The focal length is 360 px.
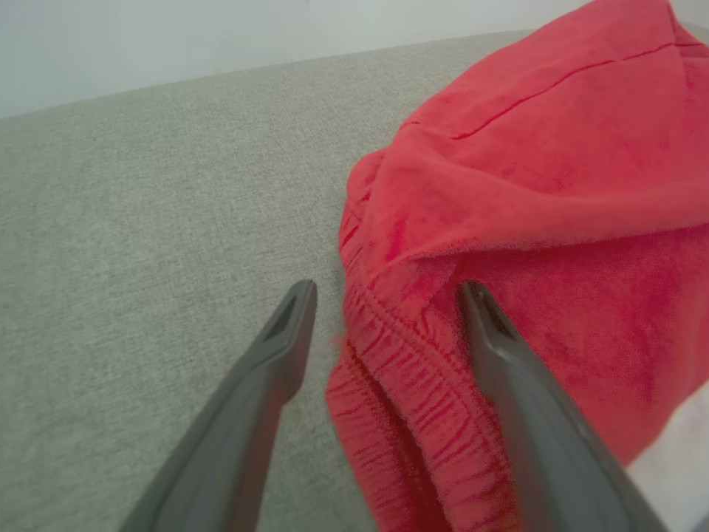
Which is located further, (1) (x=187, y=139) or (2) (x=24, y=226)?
(1) (x=187, y=139)

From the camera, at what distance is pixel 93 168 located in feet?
0.637

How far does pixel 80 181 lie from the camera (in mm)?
187

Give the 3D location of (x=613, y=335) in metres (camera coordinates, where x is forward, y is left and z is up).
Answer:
(0.115, -0.090, -0.024)

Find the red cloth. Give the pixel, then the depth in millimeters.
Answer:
(603,185), 135 millimeters

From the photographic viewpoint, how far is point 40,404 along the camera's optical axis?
117mm

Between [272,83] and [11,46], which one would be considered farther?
[11,46]

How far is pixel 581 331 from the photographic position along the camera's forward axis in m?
0.116

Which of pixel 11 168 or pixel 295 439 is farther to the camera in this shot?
pixel 11 168

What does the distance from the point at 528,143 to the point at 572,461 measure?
0.116 metres

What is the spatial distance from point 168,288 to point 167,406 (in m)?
0.047

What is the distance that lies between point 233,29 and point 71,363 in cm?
43.4

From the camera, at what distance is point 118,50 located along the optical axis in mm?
400

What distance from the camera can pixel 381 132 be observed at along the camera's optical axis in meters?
0.216

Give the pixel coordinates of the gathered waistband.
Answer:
(404, 369)

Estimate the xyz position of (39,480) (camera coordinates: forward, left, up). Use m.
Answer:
(0.104, 0.095, -0.064)

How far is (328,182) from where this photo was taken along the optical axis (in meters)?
0.185

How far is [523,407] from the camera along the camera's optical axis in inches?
2.66

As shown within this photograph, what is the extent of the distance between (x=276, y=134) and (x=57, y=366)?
0.503 ft
